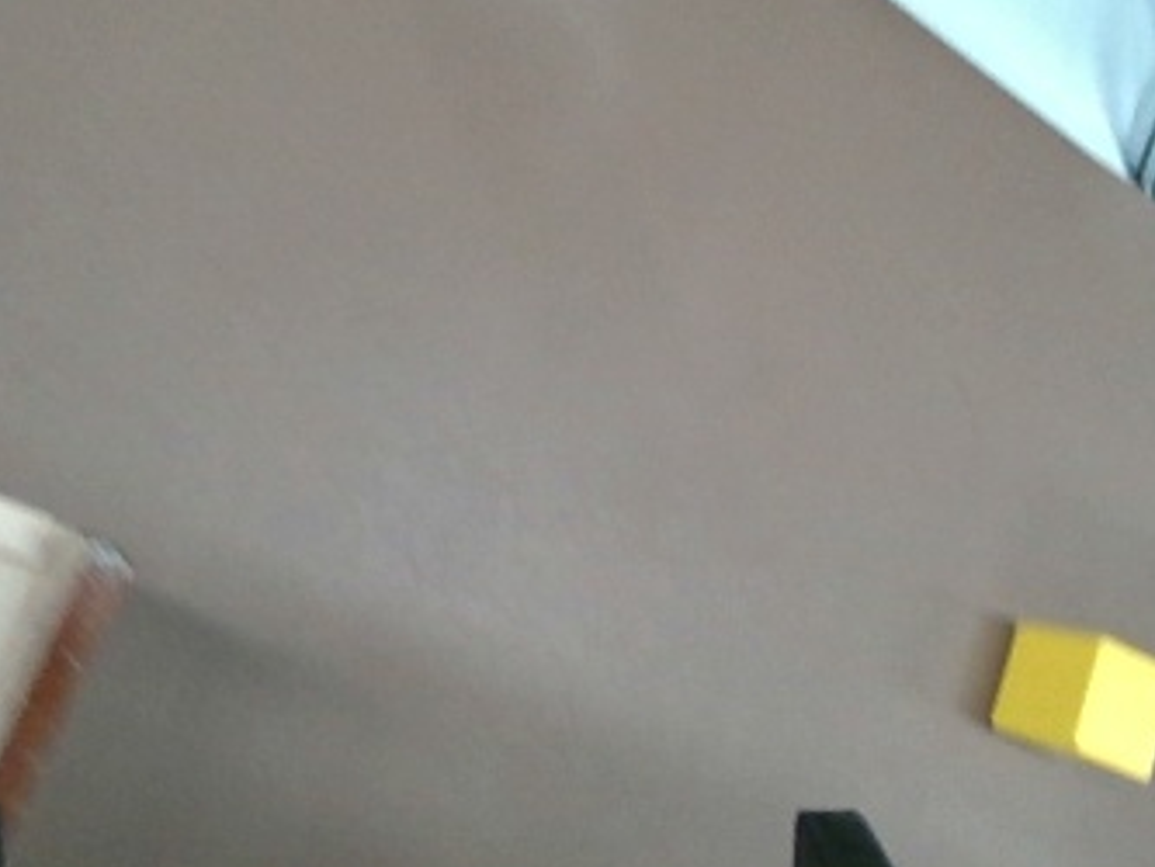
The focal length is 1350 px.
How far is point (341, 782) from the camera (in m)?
0.478
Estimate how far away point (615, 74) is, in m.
0.536
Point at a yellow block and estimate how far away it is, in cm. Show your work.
Position in the image: (1083, 695)
Opposite edges: (1065, 751), (1106, 637)
Apparent size = √((1106 - 1065)² + (751 - 637)²) = 121 px
True size ≈ 5.2 cm
Distance = focal length · true size / apparent size = 1350 · 5.2 / 121 = 58.0 cm
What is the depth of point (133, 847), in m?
0.447
